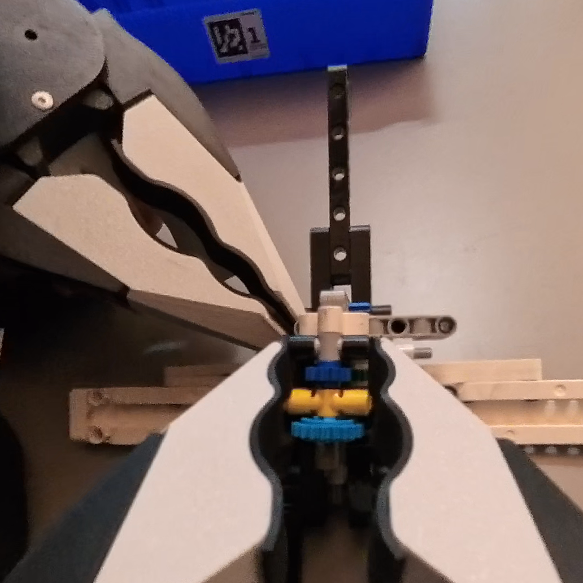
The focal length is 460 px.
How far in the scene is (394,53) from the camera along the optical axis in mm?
366

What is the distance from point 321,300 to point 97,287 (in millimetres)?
71

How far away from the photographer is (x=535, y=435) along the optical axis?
0.156 m

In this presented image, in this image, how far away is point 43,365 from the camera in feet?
0.775

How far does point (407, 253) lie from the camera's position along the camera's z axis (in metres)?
0.242

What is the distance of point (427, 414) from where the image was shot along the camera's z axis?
0.094m

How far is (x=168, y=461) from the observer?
0.275ft

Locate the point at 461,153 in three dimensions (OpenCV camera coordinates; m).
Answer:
(0.104, -0.077, 0.287)

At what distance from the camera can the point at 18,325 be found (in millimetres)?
262

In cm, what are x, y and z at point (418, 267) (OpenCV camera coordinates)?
(6.6, -0.9, 23.4)

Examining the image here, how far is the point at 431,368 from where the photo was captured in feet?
0.575

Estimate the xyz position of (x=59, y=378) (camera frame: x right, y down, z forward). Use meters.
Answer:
(-0.111, 0.046, 0.229)

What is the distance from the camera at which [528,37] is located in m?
0.360
